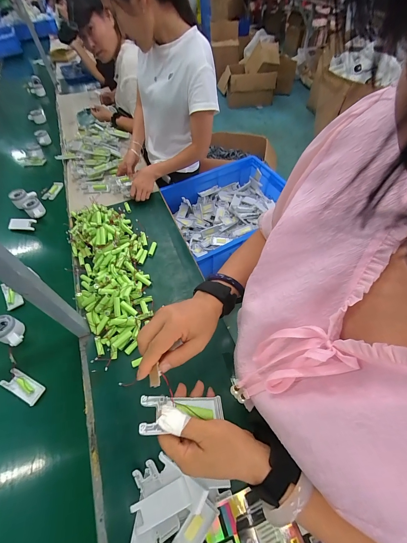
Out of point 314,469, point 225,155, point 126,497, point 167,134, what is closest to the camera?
point 314,469

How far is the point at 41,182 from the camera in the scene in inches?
46.77

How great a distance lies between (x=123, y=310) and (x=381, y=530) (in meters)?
0.548

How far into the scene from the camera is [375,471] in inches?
6.64

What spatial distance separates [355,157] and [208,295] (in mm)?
233

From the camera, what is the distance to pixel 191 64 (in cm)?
63.6

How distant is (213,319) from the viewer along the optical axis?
1.090 feet

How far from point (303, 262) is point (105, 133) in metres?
1.215

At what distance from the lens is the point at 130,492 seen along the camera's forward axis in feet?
1.374

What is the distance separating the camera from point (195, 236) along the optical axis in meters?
0.995

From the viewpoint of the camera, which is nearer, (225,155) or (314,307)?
(314,307)

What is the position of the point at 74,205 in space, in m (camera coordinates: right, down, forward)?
(-0.482, -0.246, 0.887)

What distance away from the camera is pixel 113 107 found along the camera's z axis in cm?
130.5

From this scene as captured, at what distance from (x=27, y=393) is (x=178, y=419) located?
0.467 m

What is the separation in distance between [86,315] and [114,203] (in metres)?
0.475

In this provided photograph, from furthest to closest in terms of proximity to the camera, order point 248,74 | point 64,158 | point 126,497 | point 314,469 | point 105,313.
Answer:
point 248,74 > point 64,158 > point 105,313 > point 126,497 > point 314,469

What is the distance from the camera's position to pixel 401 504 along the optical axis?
15.5 centimetres

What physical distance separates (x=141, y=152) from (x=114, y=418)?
91.3 centimetres

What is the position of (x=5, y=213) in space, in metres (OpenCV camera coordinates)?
(-0.721, -0.212, 0.862)

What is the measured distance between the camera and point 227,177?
106.6cm

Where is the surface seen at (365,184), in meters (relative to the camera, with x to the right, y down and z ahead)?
(0.137, -0.074, 0.201)

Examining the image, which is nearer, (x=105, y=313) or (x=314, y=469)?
(x=314, y=469)

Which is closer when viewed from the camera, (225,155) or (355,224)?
(355,224)
